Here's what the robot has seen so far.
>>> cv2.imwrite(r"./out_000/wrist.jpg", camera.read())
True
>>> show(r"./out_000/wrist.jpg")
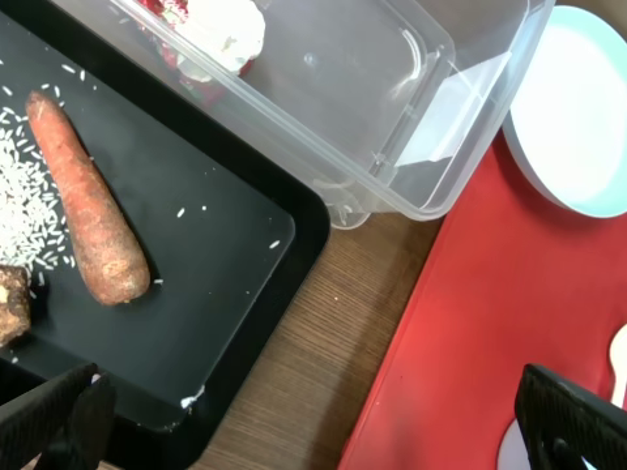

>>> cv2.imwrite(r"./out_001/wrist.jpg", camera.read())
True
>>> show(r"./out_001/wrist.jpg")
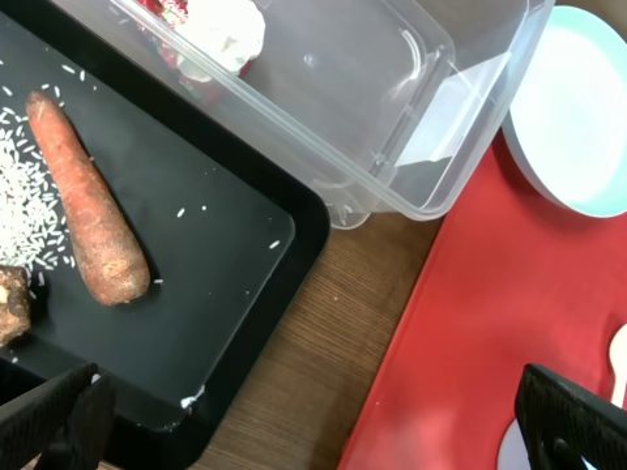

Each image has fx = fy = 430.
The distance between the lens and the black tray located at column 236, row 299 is 285 mm.
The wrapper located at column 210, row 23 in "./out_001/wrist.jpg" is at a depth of 237 mm.
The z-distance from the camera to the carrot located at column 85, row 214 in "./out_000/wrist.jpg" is 229 mm.
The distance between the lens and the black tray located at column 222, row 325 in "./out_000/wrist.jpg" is 281 mm.
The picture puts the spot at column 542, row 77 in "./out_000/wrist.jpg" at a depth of 374 mm.
